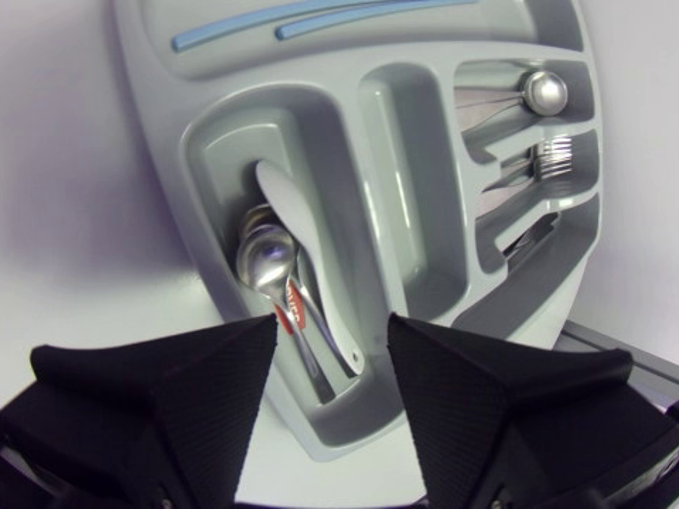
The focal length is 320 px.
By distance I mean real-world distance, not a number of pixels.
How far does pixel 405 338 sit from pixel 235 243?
0.270ft

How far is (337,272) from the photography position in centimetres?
16.4

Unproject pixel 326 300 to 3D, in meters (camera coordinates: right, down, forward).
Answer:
(-0.007, 0.024, 0.164)

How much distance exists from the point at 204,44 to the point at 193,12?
0.061ft

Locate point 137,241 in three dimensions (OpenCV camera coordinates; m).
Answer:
(-0.087, -0.005, 0.119)

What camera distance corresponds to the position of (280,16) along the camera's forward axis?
117 mm

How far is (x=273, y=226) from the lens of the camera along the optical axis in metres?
0.130

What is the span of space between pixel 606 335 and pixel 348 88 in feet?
1.885

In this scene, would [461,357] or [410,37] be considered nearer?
[461,357]

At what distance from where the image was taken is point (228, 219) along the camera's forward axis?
0.134 meters

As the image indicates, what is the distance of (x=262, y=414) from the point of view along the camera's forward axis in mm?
175

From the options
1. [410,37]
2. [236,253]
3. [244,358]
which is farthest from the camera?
[410,37]

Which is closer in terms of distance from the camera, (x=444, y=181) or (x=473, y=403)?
(x=473, y=403)

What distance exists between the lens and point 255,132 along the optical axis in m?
0.129

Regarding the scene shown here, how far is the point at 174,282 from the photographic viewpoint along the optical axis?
132 mm

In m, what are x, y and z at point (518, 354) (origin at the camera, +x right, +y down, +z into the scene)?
(0.042, 0.024, 0.065)

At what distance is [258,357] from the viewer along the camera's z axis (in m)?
0.107

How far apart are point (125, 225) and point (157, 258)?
0.068 feet

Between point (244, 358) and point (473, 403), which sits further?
point (244, 358)

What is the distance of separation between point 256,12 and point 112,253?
126 mm

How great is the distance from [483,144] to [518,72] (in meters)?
0.108

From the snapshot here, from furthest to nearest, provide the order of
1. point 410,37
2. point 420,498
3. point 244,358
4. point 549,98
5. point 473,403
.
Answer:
point 420,498, point 549,98, point 410,37, point 244,358, point 473,403

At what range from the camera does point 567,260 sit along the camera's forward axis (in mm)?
255
